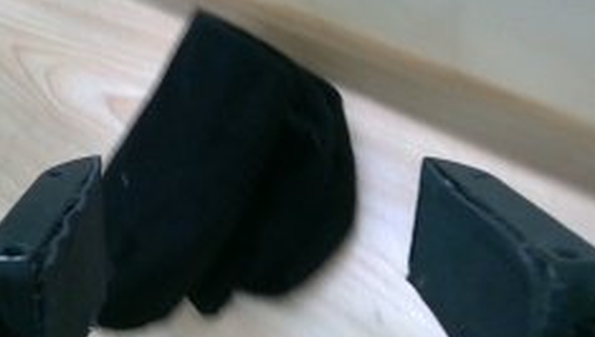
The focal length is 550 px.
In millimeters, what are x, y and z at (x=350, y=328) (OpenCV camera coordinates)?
(16, 50, 179)

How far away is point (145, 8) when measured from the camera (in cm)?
25.5

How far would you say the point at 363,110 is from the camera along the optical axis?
0.693ft

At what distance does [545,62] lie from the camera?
17.4cm

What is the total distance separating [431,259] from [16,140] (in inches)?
8.11

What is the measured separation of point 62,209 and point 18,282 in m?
0.015

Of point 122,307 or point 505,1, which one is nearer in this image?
point 505,1

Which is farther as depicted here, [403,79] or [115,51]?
[115,51]

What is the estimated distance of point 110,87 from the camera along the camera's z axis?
238 millimetres

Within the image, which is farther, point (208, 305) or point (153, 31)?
point (153, 31)

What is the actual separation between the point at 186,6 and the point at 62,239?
200 mm

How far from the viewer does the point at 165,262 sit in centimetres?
18.4

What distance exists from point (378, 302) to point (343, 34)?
106 millimetres

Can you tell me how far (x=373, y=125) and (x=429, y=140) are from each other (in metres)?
0.020

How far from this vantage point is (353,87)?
0.216m

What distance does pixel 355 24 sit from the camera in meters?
0.213

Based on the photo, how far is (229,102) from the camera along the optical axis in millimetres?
198

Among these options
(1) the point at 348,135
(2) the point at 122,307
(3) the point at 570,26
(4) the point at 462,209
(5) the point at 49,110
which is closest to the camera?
(4) the point at 462,209

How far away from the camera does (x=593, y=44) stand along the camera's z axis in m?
0.157

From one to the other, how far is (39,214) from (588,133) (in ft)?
0.580

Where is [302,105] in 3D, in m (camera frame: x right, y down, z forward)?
(0.001, -0.023, 0.201)

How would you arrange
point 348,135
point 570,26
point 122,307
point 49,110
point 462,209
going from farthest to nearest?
1. point 49,110
2. point 348,135
3. point 122,307
4. point 570,26
5. point 462,209

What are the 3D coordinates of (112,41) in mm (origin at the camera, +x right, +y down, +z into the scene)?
(-87, -60, 250)
